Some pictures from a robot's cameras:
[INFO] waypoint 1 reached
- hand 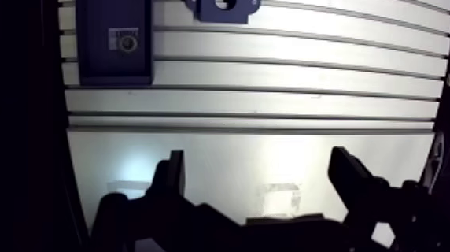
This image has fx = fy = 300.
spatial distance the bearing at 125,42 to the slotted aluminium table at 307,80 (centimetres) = 32.2
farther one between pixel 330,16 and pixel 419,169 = pixel 419,169
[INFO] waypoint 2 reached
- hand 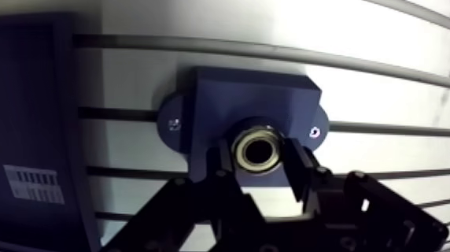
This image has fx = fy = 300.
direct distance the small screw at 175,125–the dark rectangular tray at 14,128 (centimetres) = 12.0
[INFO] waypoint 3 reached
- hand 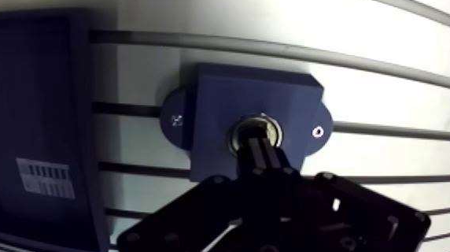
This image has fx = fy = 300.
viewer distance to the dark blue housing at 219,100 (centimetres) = 17.5
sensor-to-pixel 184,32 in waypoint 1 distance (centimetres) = 47.3
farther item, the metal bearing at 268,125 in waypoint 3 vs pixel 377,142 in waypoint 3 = pixel 377,142 in waypoint 3
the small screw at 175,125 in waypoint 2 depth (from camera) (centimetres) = 19.0
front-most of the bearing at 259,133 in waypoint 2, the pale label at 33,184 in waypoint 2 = bearing
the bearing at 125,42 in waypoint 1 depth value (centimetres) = 46.1
